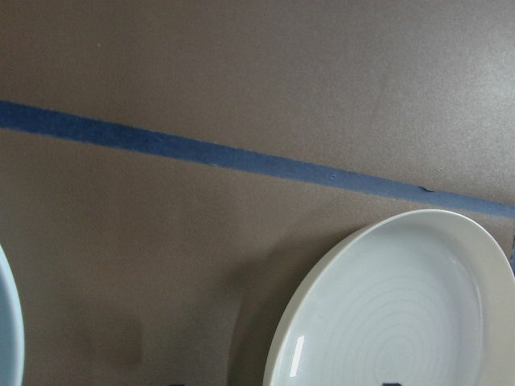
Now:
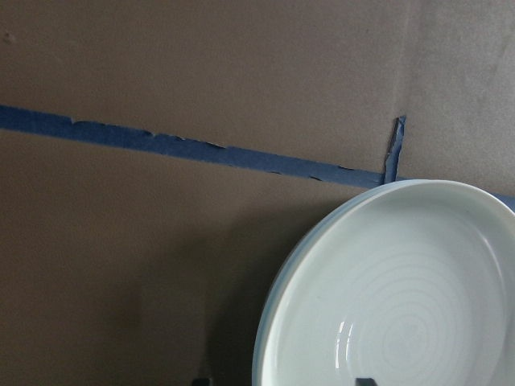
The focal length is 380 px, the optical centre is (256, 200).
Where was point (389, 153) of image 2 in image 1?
out of view
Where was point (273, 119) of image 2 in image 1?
out of view
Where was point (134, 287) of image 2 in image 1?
out of view
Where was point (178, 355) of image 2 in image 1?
out of view
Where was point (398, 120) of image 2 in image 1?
out of view
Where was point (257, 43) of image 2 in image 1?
out of view
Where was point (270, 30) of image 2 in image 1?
out of view
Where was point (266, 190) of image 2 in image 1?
out of view
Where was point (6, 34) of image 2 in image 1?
out of view
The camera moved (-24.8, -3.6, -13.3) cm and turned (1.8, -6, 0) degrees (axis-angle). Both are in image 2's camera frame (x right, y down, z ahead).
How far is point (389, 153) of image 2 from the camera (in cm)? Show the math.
Same point in image 1: out of view, so can't triangulate
Depth: about 22.2 cm
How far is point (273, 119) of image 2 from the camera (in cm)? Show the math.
Same point in image 1: out of view, so can't triangulate
Depth: about 19.8 cm
